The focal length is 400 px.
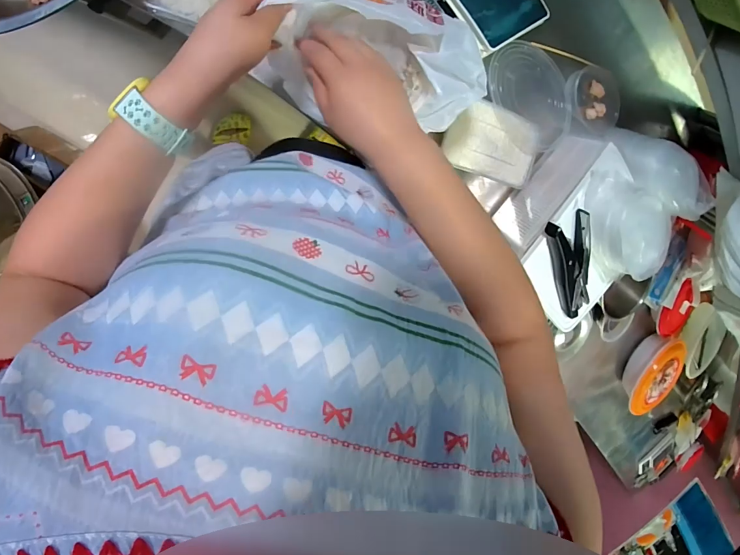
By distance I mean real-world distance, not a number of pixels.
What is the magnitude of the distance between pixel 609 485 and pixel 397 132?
5.351 feet

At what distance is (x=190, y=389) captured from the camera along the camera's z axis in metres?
0.163

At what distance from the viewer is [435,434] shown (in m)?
0.205

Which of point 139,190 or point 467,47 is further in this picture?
point 467,47

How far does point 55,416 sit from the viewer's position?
0.412ft

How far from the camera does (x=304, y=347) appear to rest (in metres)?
0.203

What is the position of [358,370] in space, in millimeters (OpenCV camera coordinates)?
(-6, 49, 211)

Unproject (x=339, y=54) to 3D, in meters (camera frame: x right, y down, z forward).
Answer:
(-0.016, -0.209, 0.334)

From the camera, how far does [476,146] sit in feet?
1.745

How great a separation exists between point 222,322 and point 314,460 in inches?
3.23

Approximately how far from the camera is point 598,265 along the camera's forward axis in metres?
0.533

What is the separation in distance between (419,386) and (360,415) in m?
0.040

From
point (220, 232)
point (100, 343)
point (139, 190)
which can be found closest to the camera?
point (100, 343)

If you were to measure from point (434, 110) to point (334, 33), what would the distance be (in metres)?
0.127

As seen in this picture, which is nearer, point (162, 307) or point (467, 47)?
point (162, 307)

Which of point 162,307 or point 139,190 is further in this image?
point 139,190

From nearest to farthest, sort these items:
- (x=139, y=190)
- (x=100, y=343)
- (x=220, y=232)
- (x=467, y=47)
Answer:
(x=100, y=343), (x=220, y=232), (x=139, y=190), (x=467, y=47)

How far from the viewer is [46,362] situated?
14.1 cm

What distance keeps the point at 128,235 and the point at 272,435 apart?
20.6 cm

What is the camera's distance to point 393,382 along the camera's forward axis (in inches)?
8.44

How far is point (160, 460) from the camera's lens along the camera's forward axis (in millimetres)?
138

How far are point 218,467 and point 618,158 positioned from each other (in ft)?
2.024

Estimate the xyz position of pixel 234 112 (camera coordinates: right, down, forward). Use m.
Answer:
(-0.397, -0.530, 1.136)
